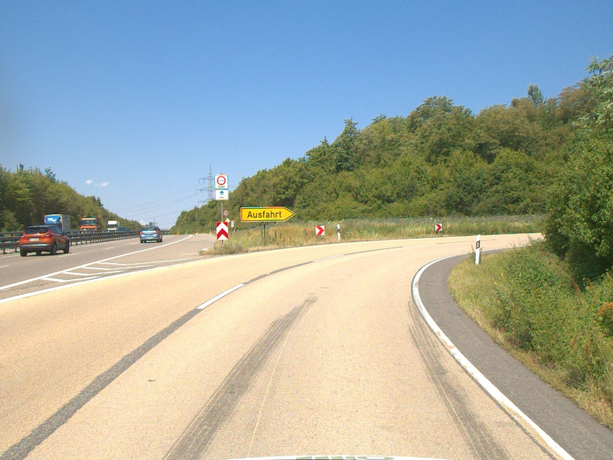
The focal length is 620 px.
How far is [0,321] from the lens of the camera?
30.0ft

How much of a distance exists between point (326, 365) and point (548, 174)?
651 inches

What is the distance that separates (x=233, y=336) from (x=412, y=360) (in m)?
2.41

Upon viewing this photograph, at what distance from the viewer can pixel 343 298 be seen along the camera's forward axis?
1194 centimetres

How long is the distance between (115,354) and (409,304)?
597 centimetres

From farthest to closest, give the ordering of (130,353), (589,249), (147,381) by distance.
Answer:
(589,249), (130,353), (147,381)

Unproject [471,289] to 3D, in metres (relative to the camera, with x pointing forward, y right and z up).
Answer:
(13.47, 3.59, -1.25)

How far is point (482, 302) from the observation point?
11.5 m

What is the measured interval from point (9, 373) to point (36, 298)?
232 inches

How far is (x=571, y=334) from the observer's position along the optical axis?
674 cm

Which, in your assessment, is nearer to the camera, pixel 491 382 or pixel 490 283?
pixel 491 382

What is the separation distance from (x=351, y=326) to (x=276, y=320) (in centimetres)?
117

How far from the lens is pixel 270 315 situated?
32.0 ft

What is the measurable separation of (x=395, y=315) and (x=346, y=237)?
2651 centimetres

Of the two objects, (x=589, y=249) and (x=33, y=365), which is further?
(x=589, y=249)

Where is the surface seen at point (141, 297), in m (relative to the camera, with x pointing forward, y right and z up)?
(11.79, -3.12, -1.22)

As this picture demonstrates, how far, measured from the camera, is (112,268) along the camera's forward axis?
59.5 ft

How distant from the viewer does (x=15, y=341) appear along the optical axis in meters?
7.61

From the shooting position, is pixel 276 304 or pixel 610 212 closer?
pixel 276 304

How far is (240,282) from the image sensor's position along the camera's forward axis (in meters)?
14.5

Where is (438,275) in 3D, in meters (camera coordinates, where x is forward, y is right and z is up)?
(17.41, 3.71, -1.20)

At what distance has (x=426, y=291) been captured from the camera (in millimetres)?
13497

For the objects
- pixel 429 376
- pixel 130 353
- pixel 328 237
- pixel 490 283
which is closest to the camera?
pixel 429 376
